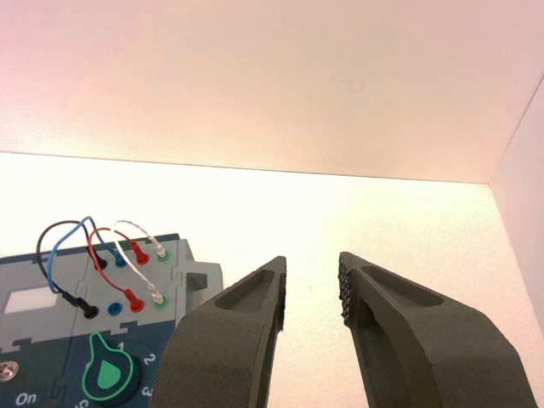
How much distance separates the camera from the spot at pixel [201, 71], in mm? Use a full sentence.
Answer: Along the camera's viewing axis, the spot at pixel [201, 71] is 500 millimetres out.
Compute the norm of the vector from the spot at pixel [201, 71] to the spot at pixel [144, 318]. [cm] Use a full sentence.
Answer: Measured point to point, the spot at pixel [201, 71] and the spot at pixel [144, 318] are 32.7 centimetres apart.
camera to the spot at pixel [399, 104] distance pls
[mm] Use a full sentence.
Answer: The camera sees the spot at pixel [399, 104] at a depth of 493 millimetres.
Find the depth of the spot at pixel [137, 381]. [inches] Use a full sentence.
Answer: From the lens, the spot at pixel [137, 381] is about 12.2 inches away.
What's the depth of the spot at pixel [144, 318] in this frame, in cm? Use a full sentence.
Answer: From the lens, the spot at pixel [144, 318] is about 36.0 centimetres away.
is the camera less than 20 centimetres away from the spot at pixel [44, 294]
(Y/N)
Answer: N.
